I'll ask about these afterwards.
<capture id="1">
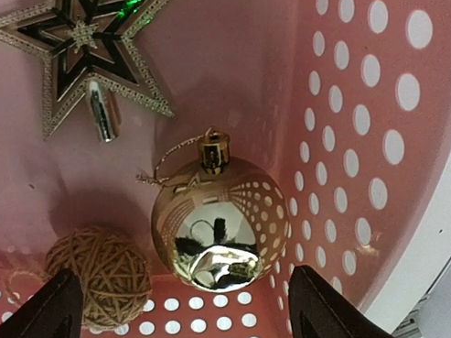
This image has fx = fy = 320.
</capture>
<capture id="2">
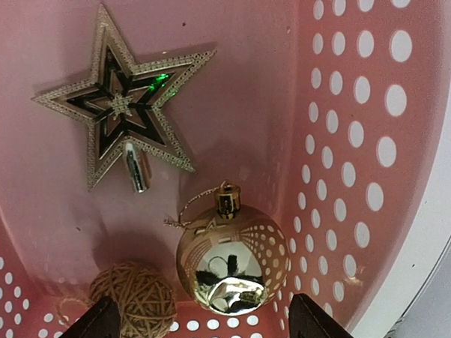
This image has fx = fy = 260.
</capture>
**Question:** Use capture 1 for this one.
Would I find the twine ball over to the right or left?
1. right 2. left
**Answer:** 2

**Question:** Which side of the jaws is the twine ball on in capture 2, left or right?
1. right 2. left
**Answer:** 2

